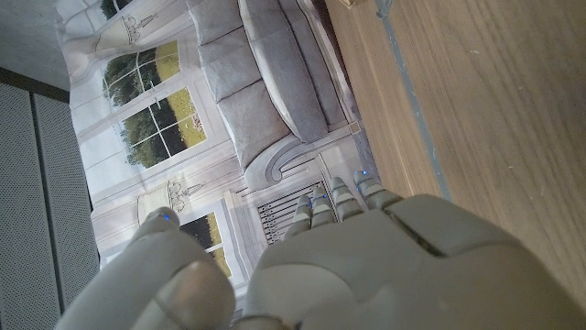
the spot at pixel <470, 145> vs the spot at pixel <208, 178> nearer ... The spot at pixel <470, 145>
Euclidean distance the spot at pixel <526, 220> to the spot at pixel <470, 145> ... 6.9 cm
measured depth of the spot at pixel <526, 220> ... 15.7 cm
the spot at pixel <96, 188>–the spot at pixel <222, 148> distance ... 41.9 cm
depth to the spot at pixel <486, 99> ... 16.4 cm
the spot at pixel <222, 148> depth ... 59.8 cm
the spot at pixel <208, 178> to the spot at pixel <260, 194> straight line ... 16.7 cm
